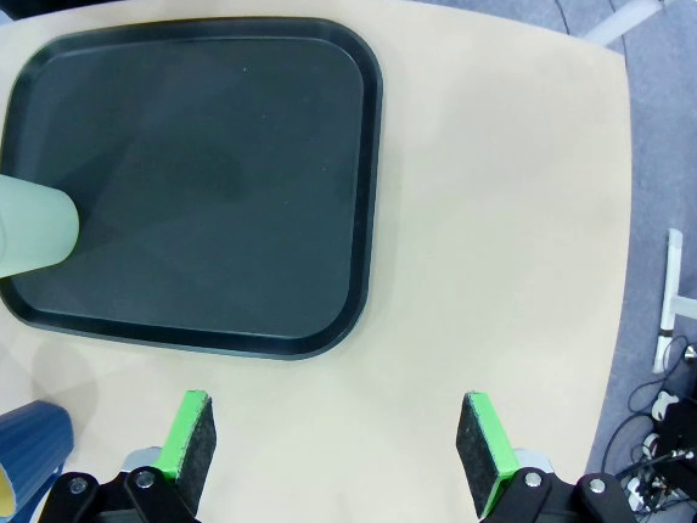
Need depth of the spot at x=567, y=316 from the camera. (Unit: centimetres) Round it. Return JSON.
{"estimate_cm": 35}

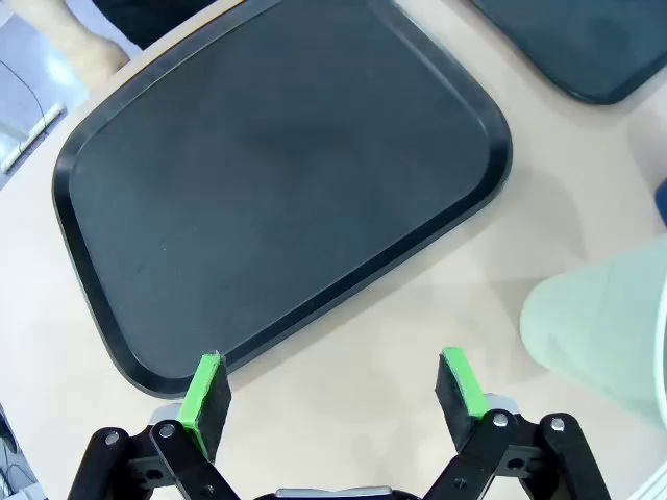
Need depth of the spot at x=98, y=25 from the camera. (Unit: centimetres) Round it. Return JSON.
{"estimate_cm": 142}

